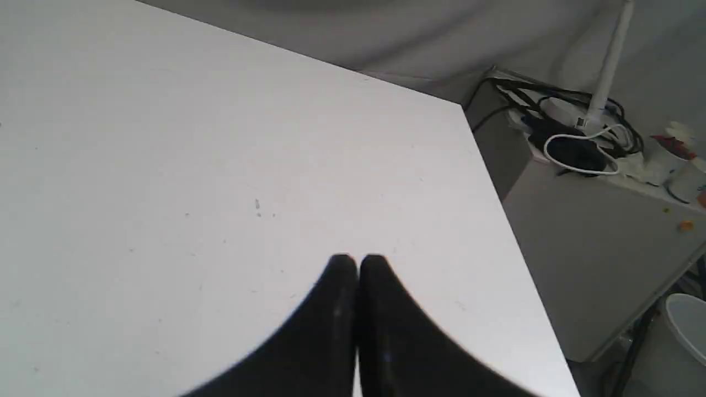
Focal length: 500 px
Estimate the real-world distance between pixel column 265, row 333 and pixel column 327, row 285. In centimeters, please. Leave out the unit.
23.4
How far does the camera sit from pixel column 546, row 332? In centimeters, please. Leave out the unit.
40.4
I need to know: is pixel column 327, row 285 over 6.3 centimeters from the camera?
Yes.
